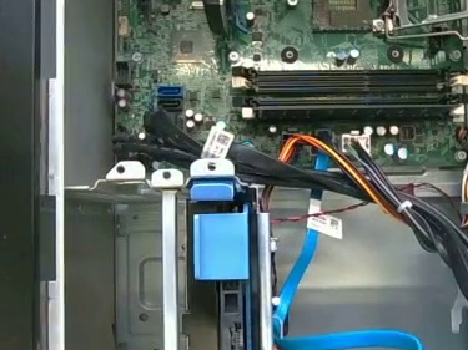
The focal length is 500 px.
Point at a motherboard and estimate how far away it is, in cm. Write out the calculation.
Pixel: (283, 9)
Edges: (117, 26), (461, 26)
Apparent span = 461 - 117 = 344 px
Real span ~ 23.6 cm
Depth = focal length * real span / apparent span = 500 * 23.6 / 344 = 34.3 cm
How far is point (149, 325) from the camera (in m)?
0.34
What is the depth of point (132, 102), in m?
0.34
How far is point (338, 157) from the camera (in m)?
0.29
